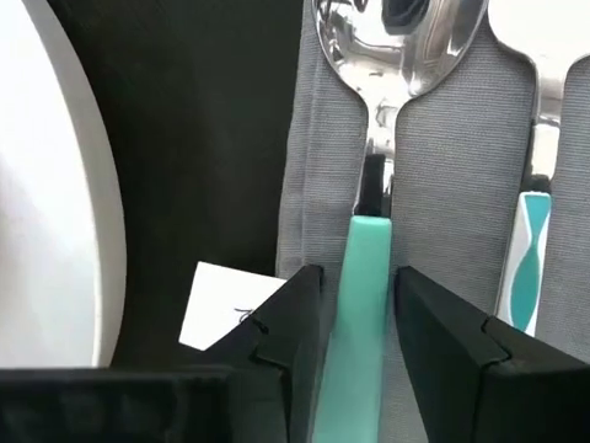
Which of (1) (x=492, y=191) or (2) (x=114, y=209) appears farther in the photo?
(2) (x=114, y=209)

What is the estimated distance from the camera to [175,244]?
0.14 metres

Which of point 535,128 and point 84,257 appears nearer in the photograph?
point 535,128

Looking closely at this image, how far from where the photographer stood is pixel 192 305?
12.1cm

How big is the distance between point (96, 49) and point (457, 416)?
0.480ft

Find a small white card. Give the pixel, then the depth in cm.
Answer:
(226, 308), 11.8 cm

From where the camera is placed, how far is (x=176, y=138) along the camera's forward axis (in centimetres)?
13.2

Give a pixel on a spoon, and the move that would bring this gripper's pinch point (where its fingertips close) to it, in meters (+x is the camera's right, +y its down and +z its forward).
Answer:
(393,49), offset (0.004, -0.060, -0.014)

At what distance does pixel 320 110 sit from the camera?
105 millimetres

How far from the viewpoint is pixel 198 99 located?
0.415ft

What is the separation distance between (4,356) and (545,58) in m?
0.21

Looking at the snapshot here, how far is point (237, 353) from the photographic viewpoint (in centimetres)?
6.2

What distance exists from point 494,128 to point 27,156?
0.15m

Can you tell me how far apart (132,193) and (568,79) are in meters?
0.13

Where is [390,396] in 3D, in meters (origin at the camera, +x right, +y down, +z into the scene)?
(0.027, 0.049, 0.111)

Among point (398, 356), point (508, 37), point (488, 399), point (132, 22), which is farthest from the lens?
point (132, 22)

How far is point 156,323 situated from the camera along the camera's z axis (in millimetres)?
151

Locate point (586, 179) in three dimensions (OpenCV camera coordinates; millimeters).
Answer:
(68, -10, 88)

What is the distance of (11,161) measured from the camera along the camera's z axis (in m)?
0.15
